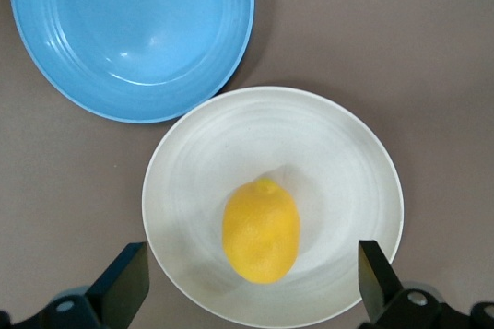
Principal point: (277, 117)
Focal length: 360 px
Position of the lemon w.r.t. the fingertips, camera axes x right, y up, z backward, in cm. (-0.1, -2.3, -9.9)
